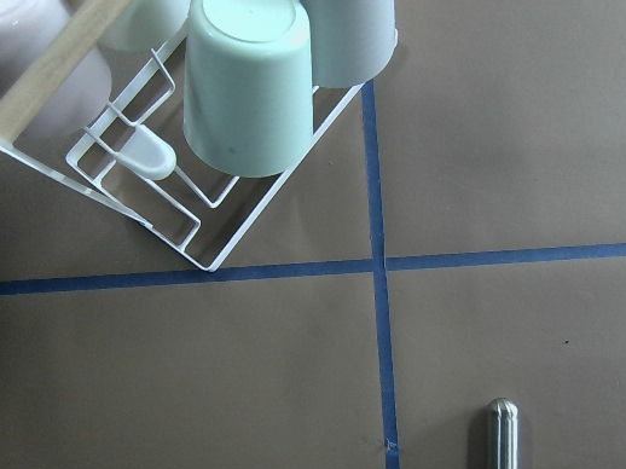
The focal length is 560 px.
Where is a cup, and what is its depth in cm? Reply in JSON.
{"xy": [248, 117], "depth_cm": 28.8}
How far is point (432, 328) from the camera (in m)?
0.414
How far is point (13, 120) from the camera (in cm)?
24.0
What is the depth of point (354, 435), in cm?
40.6
